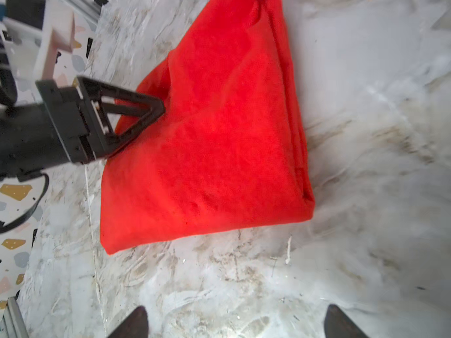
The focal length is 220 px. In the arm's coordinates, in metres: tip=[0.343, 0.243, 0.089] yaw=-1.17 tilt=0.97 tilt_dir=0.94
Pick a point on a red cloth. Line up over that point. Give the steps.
Red cloth: pixel (211, 171)
Spot straight below the gripper: (296, 298)
Offset right in the image ≈ -0.049 m
Offset up in the image ≈ 0.087 m
Image right, in the arm's axes = (cos(yaw), sin(yaw)) = (cos(-1.17), sin(-1.17)) = (0.390, -0.921)
Image up, in the arm's axes = (-sin(yaw), cos(yaw)) = (0.921, 0.390)
Move = offset right × image right + offset up × image up = -0.049 × (0.390, -0.921) + 0.087 × (0.921, 0.390) = (0.061, 0.079) m
Goal = tip + move = (0.343, 0.243) + (0.061, 0.079) = (0.404, 0.322) m
Length of the move = √(0.061² + 0.079²) = 0.100 m
Lined up before the move (within 0.02 m)? 0.100 ≥ 0.02, so no
